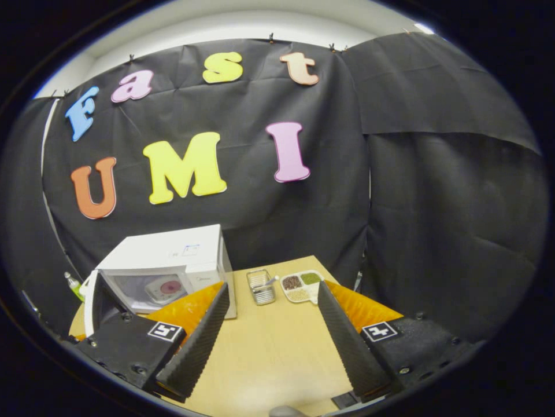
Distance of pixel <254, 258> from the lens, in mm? 893 mm.
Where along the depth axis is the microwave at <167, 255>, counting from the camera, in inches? That's 17.7 in.
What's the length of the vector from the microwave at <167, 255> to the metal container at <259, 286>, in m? Best guess: 0.335 m.
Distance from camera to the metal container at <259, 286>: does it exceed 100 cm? no
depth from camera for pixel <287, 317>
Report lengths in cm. I'd estimate 47.2 cm.
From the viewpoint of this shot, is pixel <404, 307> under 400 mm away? no
